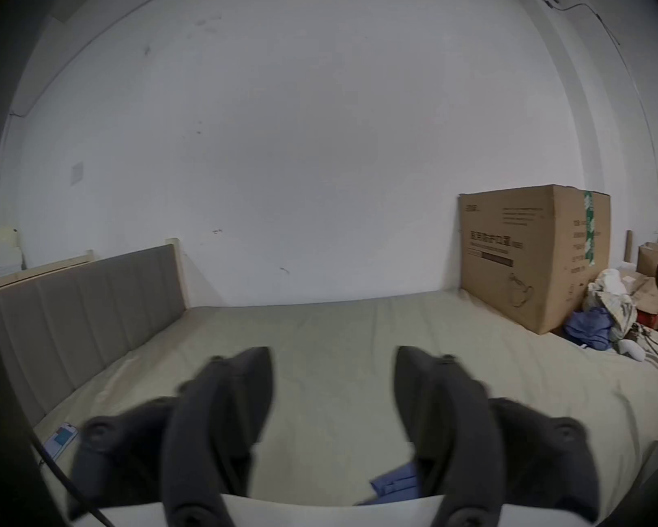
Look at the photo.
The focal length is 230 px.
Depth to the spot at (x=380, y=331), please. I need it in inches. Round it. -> 31
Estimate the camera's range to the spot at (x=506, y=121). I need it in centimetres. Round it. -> 94
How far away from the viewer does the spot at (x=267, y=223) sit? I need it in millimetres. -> 1073
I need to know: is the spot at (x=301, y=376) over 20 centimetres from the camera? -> Yes.
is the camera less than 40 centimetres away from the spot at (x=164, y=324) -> No.
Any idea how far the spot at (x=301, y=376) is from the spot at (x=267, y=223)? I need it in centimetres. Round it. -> 74
